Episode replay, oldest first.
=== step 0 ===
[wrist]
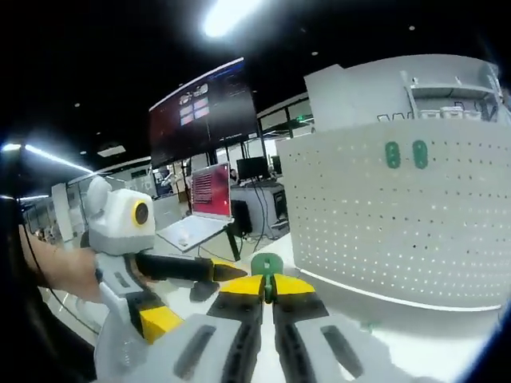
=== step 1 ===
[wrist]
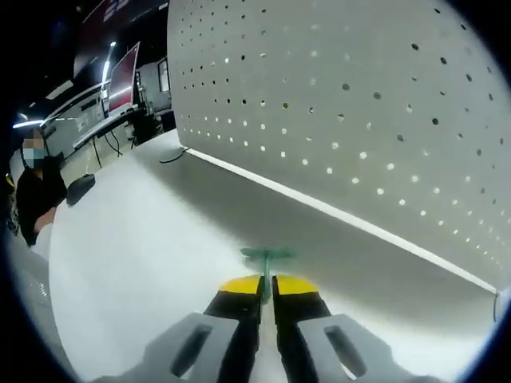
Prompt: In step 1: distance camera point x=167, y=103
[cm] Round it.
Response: 275 centimetres.

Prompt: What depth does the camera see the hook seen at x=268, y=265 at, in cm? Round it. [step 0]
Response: 13 centimetres.

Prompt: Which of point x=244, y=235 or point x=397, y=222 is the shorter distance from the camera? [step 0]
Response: Point x=397, y=222.

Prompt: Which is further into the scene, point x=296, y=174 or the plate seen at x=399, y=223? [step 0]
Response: Point x=296, y=174.

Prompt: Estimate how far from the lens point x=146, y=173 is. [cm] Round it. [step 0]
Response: 468 centimetres.

